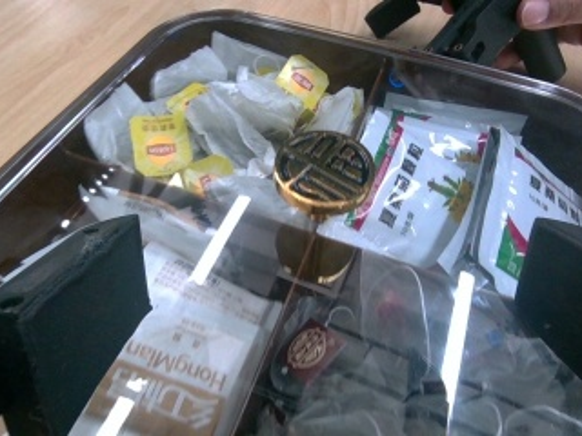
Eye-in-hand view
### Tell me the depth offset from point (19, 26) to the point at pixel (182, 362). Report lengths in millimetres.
-185

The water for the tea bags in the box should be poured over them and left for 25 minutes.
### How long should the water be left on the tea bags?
It should be left for 25 minutes.

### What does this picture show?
A divided box with a clear lid and a round gold-and-black knob holds tea bags and assorted packets on a wooden surface, with dark gripper jaws at the edges.

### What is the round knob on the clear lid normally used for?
Lifting the lid

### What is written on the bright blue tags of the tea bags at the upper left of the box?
Those tea bag tags are yellow, not blue, and they carry a Lipton logo.

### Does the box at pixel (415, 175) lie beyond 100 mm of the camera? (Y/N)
Y.

